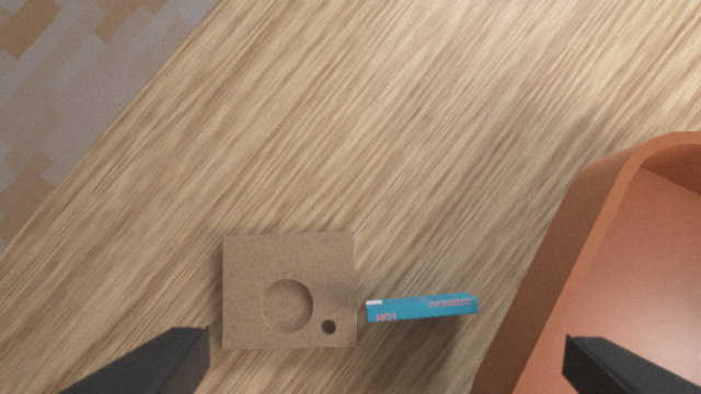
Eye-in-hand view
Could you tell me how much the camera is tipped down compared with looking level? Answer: around 82°
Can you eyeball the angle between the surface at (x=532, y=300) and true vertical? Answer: around 0°
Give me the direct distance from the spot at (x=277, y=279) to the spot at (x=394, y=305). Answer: around 0.084 m
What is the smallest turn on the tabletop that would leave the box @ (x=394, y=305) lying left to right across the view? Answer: around 5°
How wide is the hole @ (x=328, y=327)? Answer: around 0.011 m
